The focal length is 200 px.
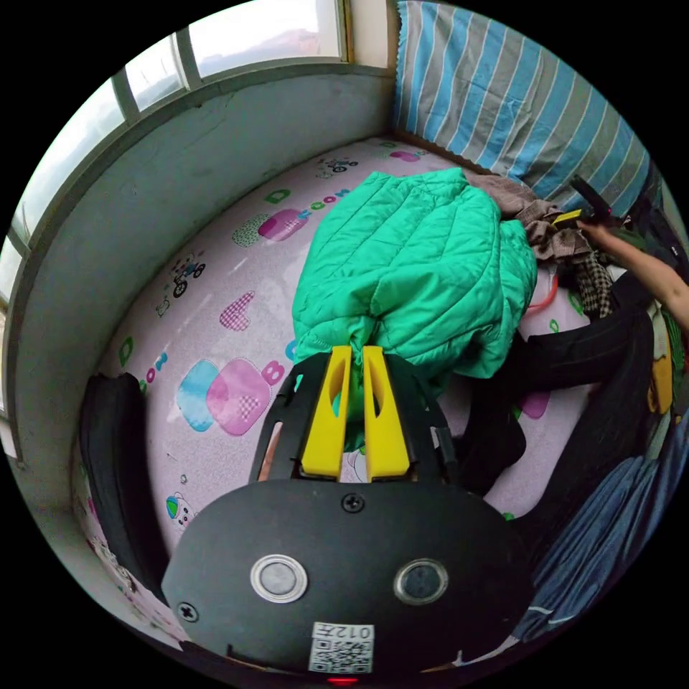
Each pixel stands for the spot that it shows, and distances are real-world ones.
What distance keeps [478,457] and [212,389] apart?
46.8cm

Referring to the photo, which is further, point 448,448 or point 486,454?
point 486,454

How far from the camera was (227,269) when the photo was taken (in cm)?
41.2

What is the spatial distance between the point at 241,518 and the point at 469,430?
323 mm

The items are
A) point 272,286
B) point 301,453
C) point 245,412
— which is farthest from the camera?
point 272,286

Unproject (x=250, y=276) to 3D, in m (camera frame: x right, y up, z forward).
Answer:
(-0.217, 0.166, 0.399)

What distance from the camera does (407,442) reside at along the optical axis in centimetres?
6.9

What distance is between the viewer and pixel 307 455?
0.065 metres

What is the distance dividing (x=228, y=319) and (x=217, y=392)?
14.9 cm

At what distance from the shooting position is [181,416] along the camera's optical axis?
0.311 m

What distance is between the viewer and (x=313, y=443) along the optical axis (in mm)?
69

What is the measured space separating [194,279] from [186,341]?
17.9cm

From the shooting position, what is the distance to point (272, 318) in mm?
363

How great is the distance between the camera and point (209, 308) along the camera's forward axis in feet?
1.249

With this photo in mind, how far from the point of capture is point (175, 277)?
425mm

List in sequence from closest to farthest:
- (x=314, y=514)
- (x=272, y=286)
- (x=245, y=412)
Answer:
1. (x=314, y=514)
2. (x=245, y=412)
3. (x=272, y=286)

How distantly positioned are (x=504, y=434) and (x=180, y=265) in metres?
0.852

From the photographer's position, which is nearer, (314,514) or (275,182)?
(314,514)

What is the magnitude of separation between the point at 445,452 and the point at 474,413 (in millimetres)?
268

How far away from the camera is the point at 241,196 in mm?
510

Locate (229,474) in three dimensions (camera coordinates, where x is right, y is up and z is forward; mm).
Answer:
(-211, -217, 279)

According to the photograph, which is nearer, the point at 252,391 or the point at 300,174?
the point at 252,391

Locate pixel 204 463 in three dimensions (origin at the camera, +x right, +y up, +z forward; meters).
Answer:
(-0.271, -0.210, 0.283)
